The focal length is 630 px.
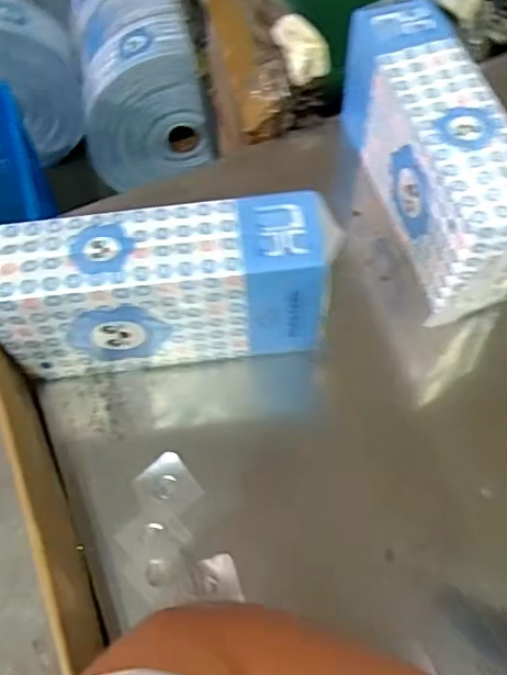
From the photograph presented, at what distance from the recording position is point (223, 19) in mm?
1046

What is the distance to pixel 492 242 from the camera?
1.969ft

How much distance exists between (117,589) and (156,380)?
234 millimetres

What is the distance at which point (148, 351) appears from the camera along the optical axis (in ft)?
2.226

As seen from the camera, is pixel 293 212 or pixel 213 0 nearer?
pixel 293 212

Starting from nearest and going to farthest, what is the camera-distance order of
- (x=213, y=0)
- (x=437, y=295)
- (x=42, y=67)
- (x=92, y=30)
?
(x=437, y=295), (x=213, y=0), (x=92, y=30), (x=42, y=67)

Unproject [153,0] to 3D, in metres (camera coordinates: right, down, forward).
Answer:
(-0.247, -0.828, 1.577)

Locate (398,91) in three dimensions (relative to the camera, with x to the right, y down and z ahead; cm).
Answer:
(15.0, -25.4, 66.9)

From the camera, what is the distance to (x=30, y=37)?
1.786 m

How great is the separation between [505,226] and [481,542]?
0.955 ft

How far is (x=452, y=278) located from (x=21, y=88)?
1.640 m

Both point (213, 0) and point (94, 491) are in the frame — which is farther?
point (213, 0)

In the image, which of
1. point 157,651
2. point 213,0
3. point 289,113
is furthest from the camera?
point 213,0

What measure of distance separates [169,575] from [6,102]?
1.280m

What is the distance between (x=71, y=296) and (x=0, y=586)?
0.427 meters

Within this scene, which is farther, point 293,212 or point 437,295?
point 437,295

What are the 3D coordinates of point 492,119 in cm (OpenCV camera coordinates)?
(23.8, -21.7, 64.6)

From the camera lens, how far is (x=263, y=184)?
0.973m

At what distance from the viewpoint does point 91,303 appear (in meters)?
0.586

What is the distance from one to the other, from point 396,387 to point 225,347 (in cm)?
24.6

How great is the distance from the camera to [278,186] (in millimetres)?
974

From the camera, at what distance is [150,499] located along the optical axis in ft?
2.021

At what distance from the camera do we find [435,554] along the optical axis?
57.5cm
